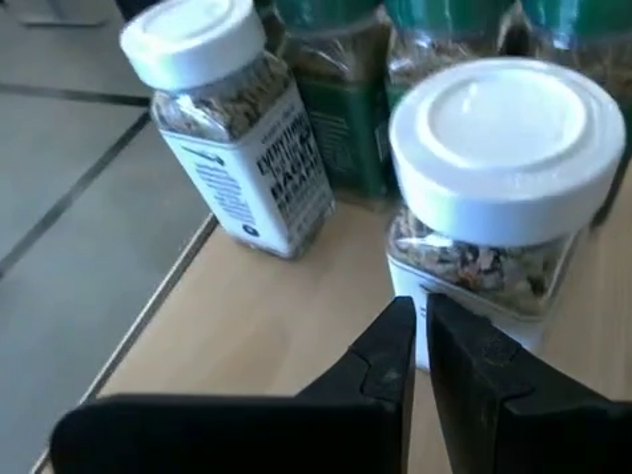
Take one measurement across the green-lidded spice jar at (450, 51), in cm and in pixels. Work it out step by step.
Actual size ≈ 3.7 cm
Edges: (389, 51), (498, 51)
Apparent size = 498 - 389 = 109 px
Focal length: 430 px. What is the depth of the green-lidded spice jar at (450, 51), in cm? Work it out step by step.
Depth = focal length × actual size / apparent size = 430 × 3.7 / 109 = 14.6 cm
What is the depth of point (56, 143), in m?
1.946
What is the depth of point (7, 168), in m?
1.879
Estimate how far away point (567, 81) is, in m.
0.092
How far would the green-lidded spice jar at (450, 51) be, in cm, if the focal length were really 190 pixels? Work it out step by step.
Depth = focal length × actual size / apparent size = 190 × 3.7 / 109 = 6.4 cm
